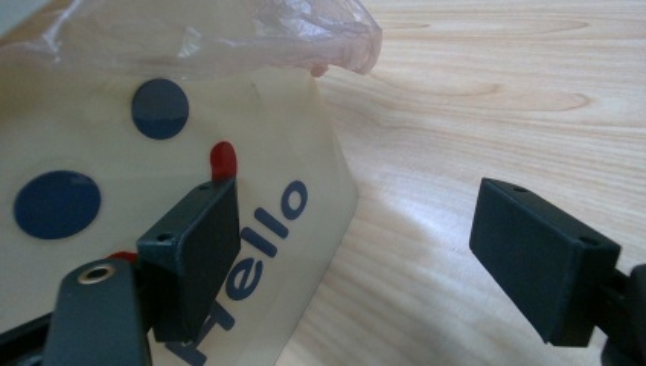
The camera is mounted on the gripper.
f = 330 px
the surface at (433, 165) vs the surface at (92, 122) farther: the surface at (433, 165)
depth to the surface at (163, 171): 3.3 inches
the surface at (370, 199) or the surface at (57, 264) nearer camera: the surface at (57, 264)
far object the surface at (40, 145) vs the surface at (194, 156): the surface at (194, 156)
